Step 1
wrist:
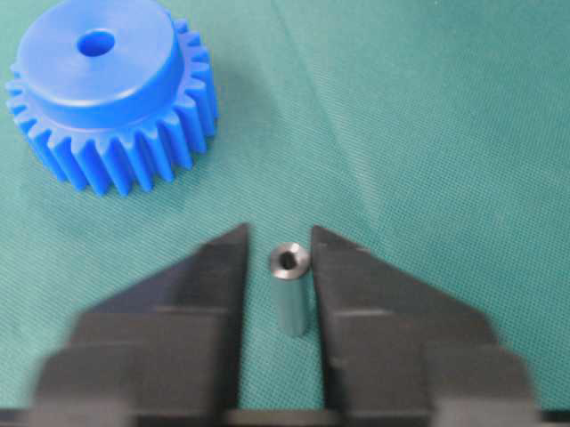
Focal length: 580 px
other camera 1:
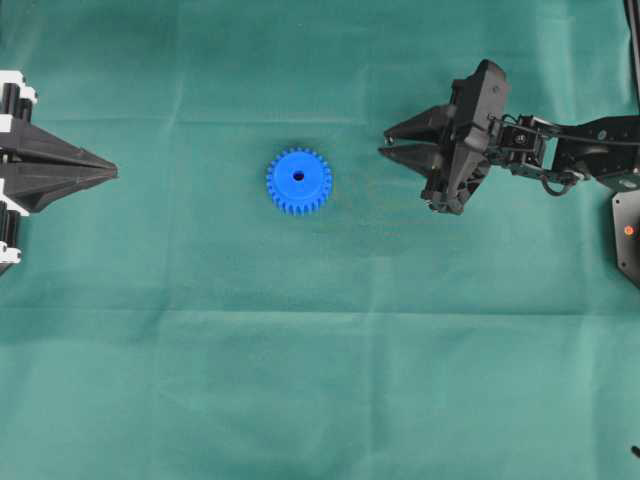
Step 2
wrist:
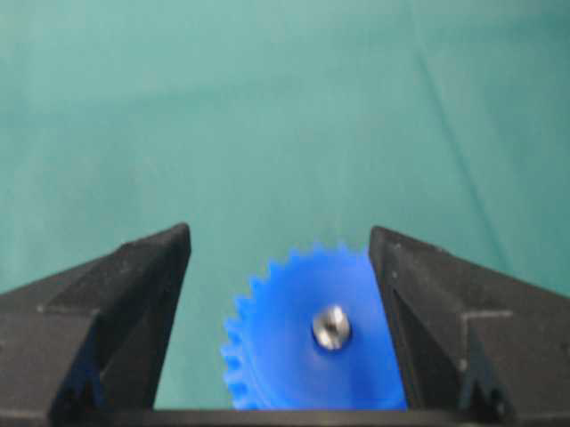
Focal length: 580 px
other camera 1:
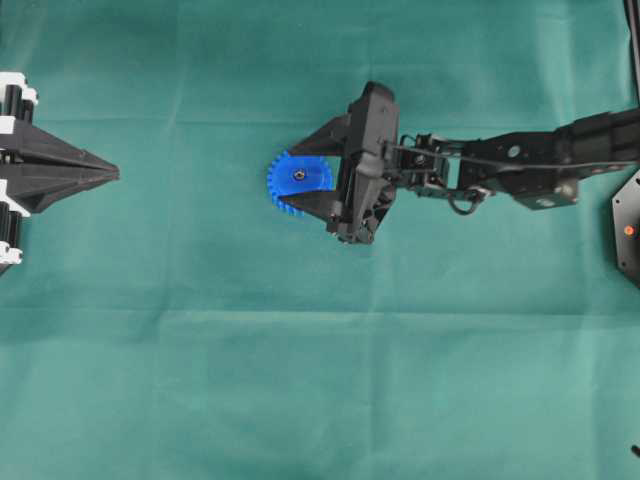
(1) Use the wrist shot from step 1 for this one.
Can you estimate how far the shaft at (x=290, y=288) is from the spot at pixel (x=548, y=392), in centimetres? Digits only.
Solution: 9.4
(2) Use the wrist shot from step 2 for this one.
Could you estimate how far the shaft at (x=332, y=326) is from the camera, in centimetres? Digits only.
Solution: 18.7
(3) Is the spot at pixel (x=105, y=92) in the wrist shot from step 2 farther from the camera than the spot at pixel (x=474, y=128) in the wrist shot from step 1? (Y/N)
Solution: Y
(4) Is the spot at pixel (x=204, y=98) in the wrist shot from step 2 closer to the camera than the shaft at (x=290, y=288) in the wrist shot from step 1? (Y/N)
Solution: N
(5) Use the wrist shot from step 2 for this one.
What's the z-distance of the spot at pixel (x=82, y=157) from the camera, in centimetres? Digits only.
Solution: 28.9
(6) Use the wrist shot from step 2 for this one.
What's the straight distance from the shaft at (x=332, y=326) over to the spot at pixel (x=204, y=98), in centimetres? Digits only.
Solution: 16.2
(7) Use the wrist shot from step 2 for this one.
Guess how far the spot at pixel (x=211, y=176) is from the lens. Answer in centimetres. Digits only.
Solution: 27.8
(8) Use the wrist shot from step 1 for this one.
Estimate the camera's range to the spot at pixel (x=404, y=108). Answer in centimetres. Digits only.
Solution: 24.8
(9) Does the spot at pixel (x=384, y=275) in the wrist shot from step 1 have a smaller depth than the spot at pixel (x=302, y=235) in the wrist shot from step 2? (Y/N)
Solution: Y
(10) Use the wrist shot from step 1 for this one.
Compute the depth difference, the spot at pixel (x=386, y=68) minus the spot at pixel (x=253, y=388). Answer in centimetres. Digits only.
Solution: 7.0
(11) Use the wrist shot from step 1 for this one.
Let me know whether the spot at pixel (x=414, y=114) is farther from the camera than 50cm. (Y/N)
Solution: N
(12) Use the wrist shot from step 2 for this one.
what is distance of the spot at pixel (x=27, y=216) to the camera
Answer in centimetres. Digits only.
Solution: 27.4
